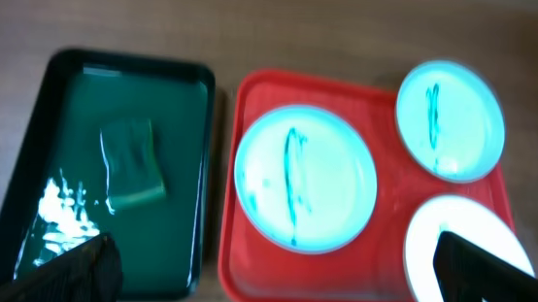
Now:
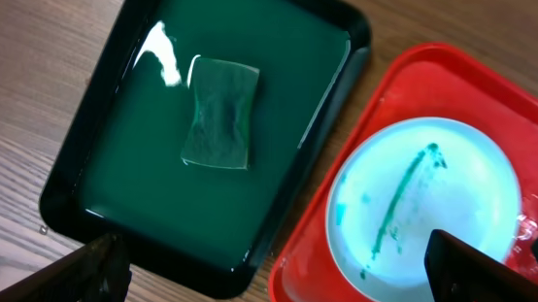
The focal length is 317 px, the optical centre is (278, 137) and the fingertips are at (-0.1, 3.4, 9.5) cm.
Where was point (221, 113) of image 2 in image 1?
[131, 155]
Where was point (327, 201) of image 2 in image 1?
[238, 196]
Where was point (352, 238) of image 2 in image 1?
[271, 216]
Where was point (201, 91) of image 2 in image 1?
[111, 147]
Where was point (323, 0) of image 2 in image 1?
[173, 66]
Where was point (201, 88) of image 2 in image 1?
[110, 145]
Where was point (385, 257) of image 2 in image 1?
[302, 220]
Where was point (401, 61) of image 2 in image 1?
[242, 86]
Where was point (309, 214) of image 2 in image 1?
[227, 213]
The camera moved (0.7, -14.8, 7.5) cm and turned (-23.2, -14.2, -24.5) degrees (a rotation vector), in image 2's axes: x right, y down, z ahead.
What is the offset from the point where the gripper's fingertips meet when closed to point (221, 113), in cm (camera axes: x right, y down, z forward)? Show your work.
Same point in image 1: (131, 155)
Lens distortion: small
With the camera's turn undone = (131, 155) rotated by (23.2, 14.2, 24.5) degrees = (241, -20)
Disparity in y = -20 - 113 = -133 px
Pixels from centre = -20 - 137 = -157 px
Depth = (focal length × move down - pixels from centre × move ahead) / disparity = (317 × (-14.8) - (-157) × 7.5) / (-133) = (-4691.6 - (-1177.5)) / (-133) = -3514.1 / (-133) = 26.4 cm
Right of the camera = (x - centre x) × depth / focal length = (221 - 278) × 26.4 / 317 = -4.7 cm
Down from the camera = (y - centre y) × depth / focal length = (113 - 137) × 26.4 / 317 = -2.0 cm
From the fingertips = (right, down, depth) - fingertips = (-4.7, -2.0, 26.4) - (-0.1, 3.4, 9.5) = (-4.6, -5.4, 16.9) cm
Would closing now pinch that exact spot? no
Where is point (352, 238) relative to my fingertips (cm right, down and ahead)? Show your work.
Same point in image 1: (271, 216)
Lens distortion: small
With the camera's turn undone = (271, 216) rotated by (23.2, 14.2, 24.5) degrees = (344, 96)
Disparity in y = 96 - 238 = -142 px
Pixels from centre = 96 - 137 = -41 px
Depth = (focal length × move down - pixels from centre × move ahead) / disparity = (317 × (-14.8) - (-41) × 7.5) / (-142) = (-4691.6 - (-307.5)) / (-142) = -4384.1 / (-142) = 30.9 cm
Right of the camera = (x - centre x) × depth / focal length = (352 - 278) × 30.9 / 317 = 7.2 cm
Down from the camera = (y - centre y) × depth / focal length = (238 - 137) × 30.9 / 317 = 9.8 cm
From the fingertips = (right, down, depth) - fingertips = (7.2, 9.8, 30.9) - (-0.1, 3.4, 9.5) = (7.3, 6.4, 21.4) cm
Would closing now pinch that exact spot? no
